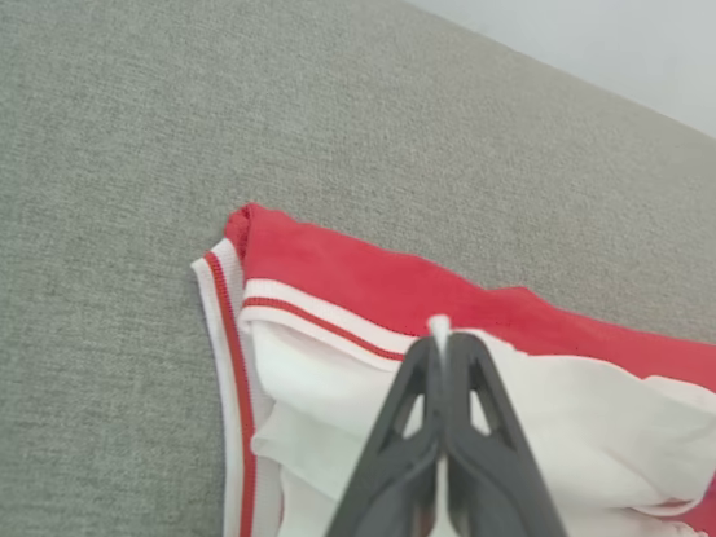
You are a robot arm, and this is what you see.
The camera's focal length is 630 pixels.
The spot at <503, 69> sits 39.5 cm from the camera.
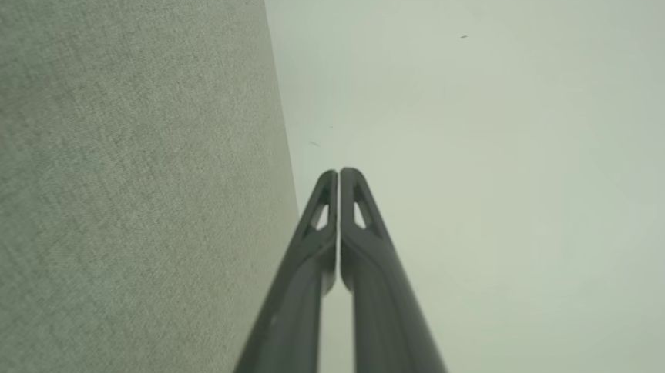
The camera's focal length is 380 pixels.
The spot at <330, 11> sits 52.4 cm from the camera.
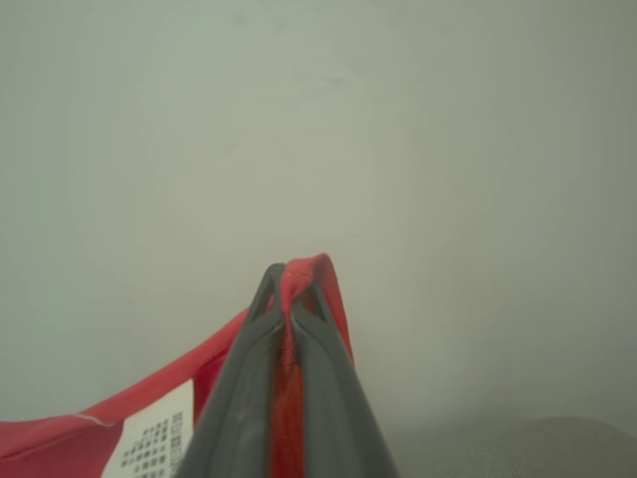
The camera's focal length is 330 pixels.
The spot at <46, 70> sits 39.6 cm from the camera.
